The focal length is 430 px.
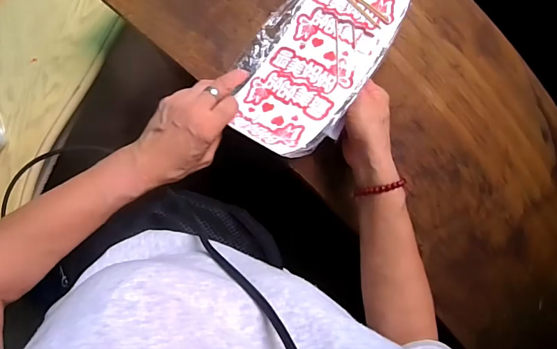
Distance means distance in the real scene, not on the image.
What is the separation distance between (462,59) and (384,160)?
21.8cm

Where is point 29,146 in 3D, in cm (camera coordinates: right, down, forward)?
(-36.9, -4.1, 56.5)

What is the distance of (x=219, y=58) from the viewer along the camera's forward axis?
1.596ft

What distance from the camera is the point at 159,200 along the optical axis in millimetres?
415

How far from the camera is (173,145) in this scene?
0.39 meters

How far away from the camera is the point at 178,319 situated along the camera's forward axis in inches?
9.30

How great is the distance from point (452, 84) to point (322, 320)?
38.8 cm

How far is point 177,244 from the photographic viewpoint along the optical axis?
1.208 feet

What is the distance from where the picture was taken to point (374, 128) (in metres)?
0.43

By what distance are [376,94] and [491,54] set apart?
218mm

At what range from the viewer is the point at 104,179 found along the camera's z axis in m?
0.37

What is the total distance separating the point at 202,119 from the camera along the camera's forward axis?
0.39 metres

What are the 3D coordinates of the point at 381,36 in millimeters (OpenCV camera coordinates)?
(122, -148, 456)

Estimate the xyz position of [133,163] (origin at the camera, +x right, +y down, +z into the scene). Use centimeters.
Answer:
(-13.5, -1.0, 38.6)

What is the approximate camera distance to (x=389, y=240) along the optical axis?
42.1 centimetres
